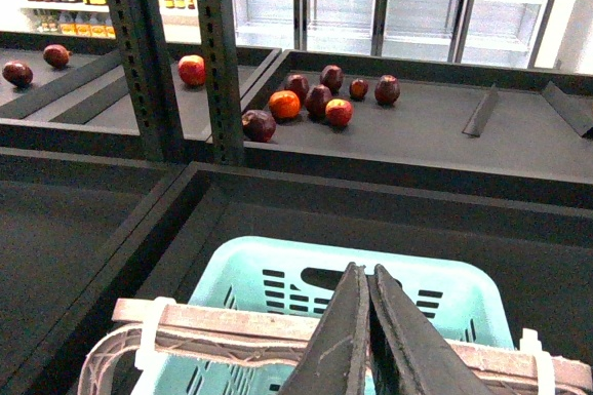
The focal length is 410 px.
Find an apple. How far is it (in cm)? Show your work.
Pixel: (339, 109)
Edges: (339, 99), (339, 126)
Size in the image = 126 - 99 = 27 px
Real size ≈ 7.5 cm
Depth = focal length × real size / size in the image = 410 × 7.5 / 27 = 113.9 cm
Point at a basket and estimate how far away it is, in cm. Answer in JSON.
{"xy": [253, 273], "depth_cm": 43.4}
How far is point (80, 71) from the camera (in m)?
1.336
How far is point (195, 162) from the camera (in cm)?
79.2
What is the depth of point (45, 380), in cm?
44.1
